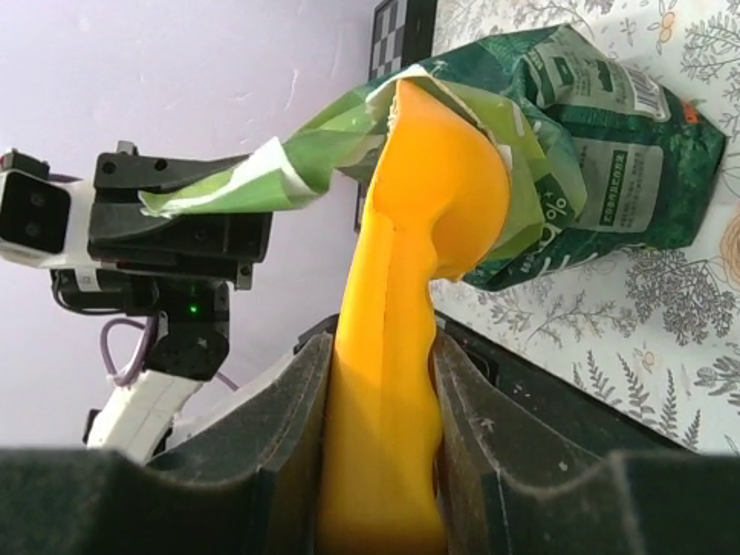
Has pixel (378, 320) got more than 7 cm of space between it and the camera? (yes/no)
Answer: yes
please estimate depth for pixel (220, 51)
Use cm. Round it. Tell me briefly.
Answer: About 81 cm.
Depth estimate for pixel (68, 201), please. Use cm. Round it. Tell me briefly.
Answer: About 36 cm from the camera.
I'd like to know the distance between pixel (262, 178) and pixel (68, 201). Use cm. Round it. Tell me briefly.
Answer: Just about 17 cm.
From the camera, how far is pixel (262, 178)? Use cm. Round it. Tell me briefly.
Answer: It's roughly 25 cm from the lens.
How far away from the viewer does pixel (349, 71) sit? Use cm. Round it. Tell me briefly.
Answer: Its depth is about 86 cm.
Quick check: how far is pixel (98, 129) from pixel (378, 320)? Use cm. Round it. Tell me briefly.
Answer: Close to 77 cm.
